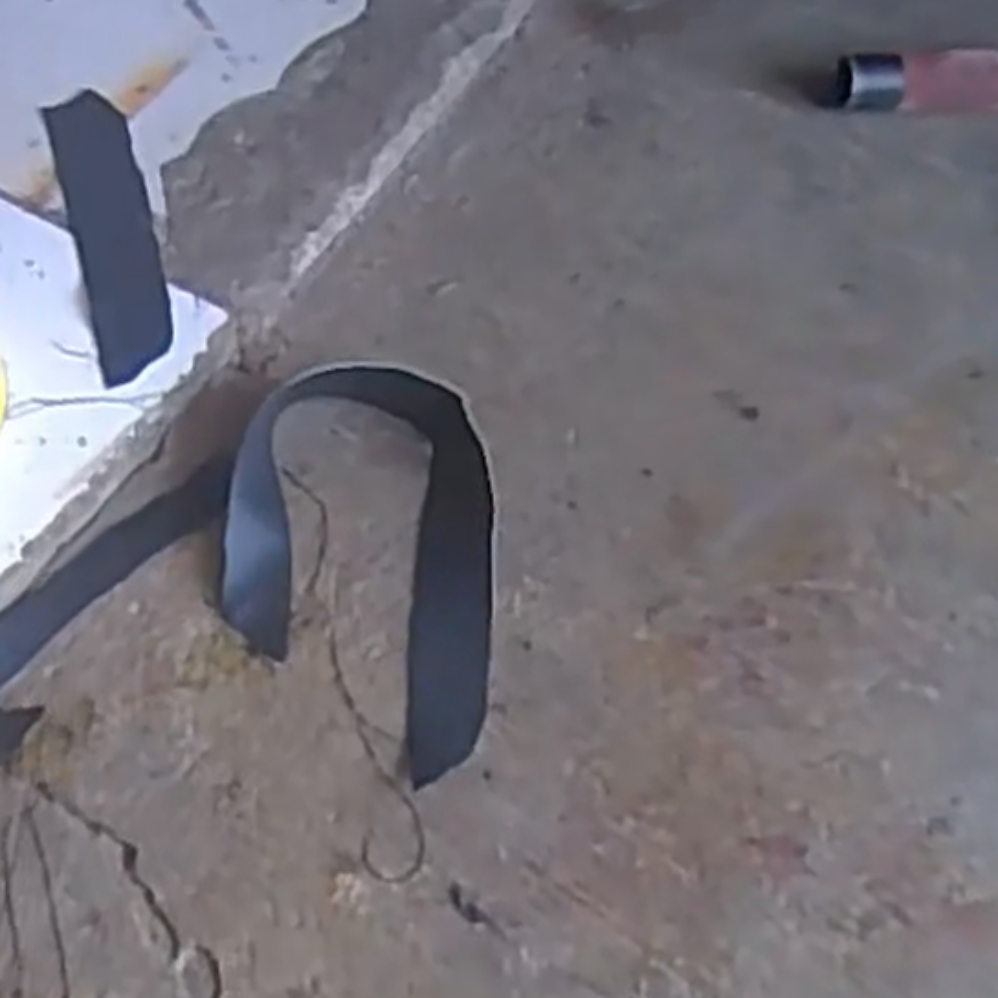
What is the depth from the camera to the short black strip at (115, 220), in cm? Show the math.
Edges: (80, 90), (146, 371)
Actual size parallel to the image plane ≈ 15.1 cm
Size in the image = sqrt((146 - 80)^2 + (371 - 90)^2) = 289 px
Focal length ≈ 1440 px
Depth = focal length * actual size / size in the image = 1440 * 15.1 / 289 = 75.2 cm
